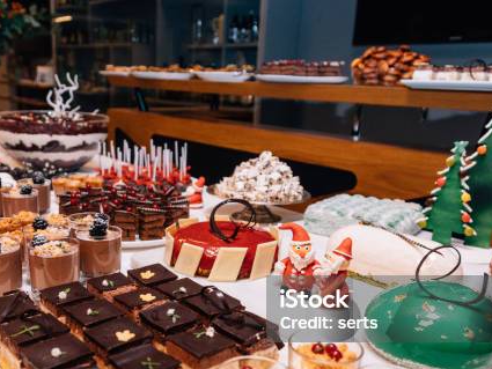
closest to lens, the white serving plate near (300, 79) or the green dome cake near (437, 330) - the green dome cake
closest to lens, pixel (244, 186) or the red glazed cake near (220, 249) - the red glazed cake near (220, 249)
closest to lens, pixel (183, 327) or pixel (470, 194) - pixel (183, 327)
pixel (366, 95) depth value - 2.01m
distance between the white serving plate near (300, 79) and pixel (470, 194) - 0.93m
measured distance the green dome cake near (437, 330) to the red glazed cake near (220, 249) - 0.39m
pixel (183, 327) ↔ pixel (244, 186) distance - 0.59m
